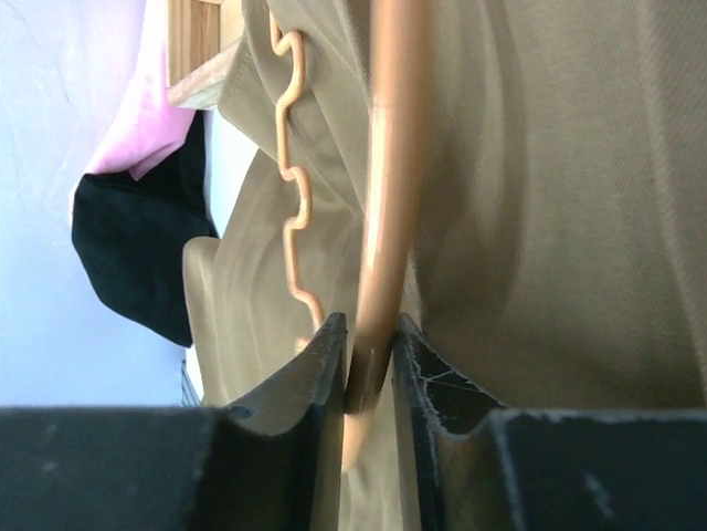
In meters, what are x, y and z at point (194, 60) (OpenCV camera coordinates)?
(-0.149, -0.194, 0.457)

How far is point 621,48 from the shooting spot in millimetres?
66

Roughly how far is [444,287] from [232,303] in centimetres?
17.7

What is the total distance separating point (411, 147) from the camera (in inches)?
3.96

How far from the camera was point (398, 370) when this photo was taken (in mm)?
112

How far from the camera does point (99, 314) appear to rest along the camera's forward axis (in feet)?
2.423

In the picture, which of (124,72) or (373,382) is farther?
(124,72)

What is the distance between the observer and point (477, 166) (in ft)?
0.335

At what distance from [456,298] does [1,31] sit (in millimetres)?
734

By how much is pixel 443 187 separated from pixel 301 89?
86 mm

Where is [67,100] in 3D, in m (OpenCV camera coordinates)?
(-0.383, -0.222, 0.656)

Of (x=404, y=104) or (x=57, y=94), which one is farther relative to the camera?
(x=57, y=94)

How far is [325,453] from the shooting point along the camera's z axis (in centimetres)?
7.9

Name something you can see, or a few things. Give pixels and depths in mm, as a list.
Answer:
- skirt (593, 199): 79 mm

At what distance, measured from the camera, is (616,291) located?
80mm

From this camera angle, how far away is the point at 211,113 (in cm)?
53.1

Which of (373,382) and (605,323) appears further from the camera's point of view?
(373,382)

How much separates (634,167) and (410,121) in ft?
0.144
